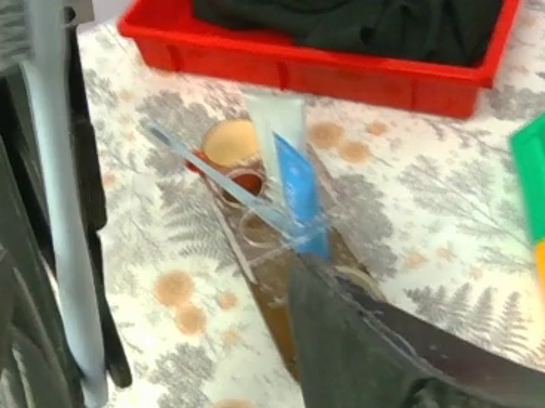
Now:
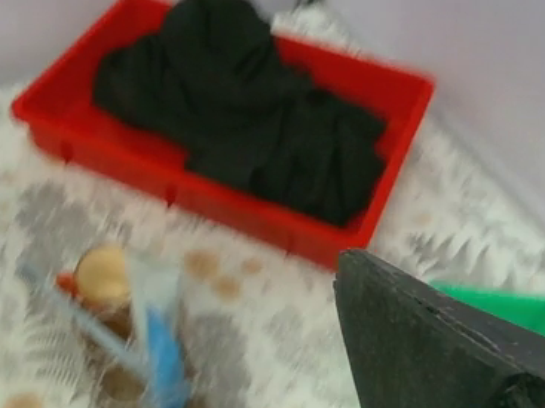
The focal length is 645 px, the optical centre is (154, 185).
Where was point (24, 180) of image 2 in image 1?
[140, 94]
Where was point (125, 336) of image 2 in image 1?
[257, 189]
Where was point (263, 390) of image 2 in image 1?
[406, 236]
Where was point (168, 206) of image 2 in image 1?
[282, 91]
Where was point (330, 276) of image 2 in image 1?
[461, 124]
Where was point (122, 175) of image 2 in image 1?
[233, 69]
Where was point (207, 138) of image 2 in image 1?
[311, 18]
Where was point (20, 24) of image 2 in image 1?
out of view
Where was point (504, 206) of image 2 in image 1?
out of view
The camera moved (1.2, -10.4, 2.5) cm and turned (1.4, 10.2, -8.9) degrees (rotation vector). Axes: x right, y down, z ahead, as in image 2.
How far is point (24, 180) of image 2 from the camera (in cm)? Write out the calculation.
In image 1: (140, 94)
Lens distortion: small
Without the rotation = (140, 94) rotated by (-1.4, -10.2, 8.9) degrees = (38, 98)
Disparity in y = 98 − 180 = -82 px
Pixels from centre = 98 − 185 = -87 px
Depth = (focal length × move down − pixels from centre × move ahead) / disparity = (645 × (-10.4) − (-87) × 2.5) / (-82) = (-6708 − (-217.5)) / (-82) = -6490.5 / (-82) = 79.2 cm
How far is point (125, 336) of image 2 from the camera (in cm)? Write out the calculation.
In image 1: (257, 189)
Lens distortion: small
Without the rotation = (257, 189) rotated by (-1.4, -10.2, 8.9) degrees = (139, 211)
Disparity in y = 211 − 336 = -125 px
Pixels from centre = 211 − 185 = 26 px
Depth = (focal length × move down − pixels from centre × move ahead) / disparity = (645 × (-10.4) − 26 × 2.5) / (-125) = (-6708 − 65) / (-125) = -6773 / (-125) = 54.2 cm
